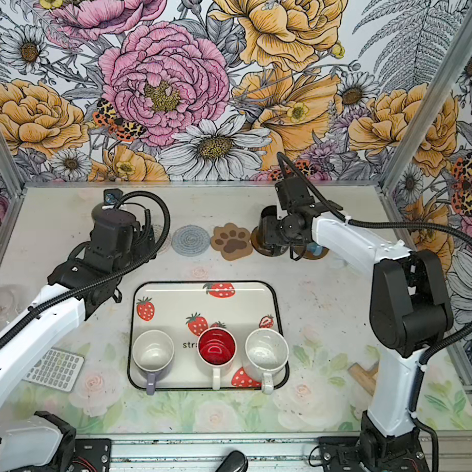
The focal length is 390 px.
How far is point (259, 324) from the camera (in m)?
0.936
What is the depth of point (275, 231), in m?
0.912
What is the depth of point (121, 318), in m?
0.943
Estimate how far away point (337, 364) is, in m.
0.877
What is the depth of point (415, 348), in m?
0.557
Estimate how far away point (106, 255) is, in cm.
60.3
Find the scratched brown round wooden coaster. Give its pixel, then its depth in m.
(254, 240), 1.085 m
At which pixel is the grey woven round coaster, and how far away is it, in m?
(190, 240), 1.102 m
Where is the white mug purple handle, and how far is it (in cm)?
(154, 350), 87.9 cm
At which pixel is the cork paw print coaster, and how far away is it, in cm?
(234, 242), 109.8 cm
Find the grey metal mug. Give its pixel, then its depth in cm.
(100, 213), 102.8 cm
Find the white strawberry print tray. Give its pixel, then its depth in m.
(184, 309), 0.957 m
